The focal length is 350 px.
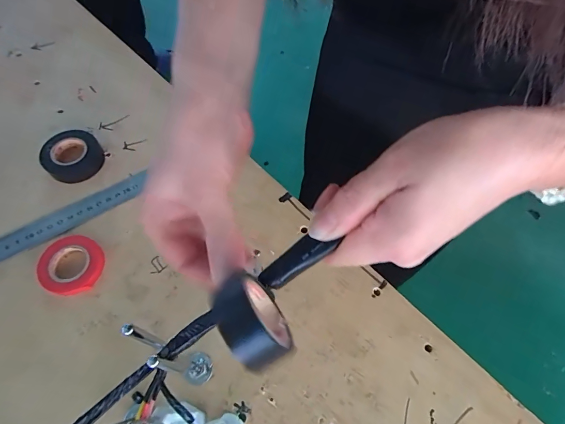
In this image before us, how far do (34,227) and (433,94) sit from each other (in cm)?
53.1

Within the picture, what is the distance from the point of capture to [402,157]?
174 mm

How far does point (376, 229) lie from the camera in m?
0.177

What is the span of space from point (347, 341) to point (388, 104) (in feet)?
1.222

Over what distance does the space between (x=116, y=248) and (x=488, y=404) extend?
14.59 inches

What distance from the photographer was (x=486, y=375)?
312 millimetres

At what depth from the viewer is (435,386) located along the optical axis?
30.7 centimetres

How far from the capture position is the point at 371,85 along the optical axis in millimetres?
539

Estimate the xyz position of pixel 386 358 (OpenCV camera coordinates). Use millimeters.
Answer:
(94, 131, 316)

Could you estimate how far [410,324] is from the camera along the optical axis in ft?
1.093

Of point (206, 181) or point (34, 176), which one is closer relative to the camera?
point (206, 181)

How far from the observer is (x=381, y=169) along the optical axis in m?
0.180

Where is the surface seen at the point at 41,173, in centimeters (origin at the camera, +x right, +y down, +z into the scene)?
(-26.9, -4.3, 40.5)

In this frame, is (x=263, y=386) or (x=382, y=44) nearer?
(x=263, y=386)

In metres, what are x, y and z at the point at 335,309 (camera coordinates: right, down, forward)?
(0.051, 0.093, 0.336)

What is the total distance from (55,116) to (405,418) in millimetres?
497

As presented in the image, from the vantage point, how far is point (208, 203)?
0.649 feet

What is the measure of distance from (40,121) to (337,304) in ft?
1.330

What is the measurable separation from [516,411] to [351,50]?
18.83 inches

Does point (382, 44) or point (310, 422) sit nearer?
point (310, 422)

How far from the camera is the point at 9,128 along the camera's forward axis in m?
0.416

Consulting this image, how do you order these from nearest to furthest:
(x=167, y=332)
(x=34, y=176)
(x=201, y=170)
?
(x=201, y=170)
(x=167, y=332)
(x=34, y=176)

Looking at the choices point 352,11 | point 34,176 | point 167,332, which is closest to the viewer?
point 167,332
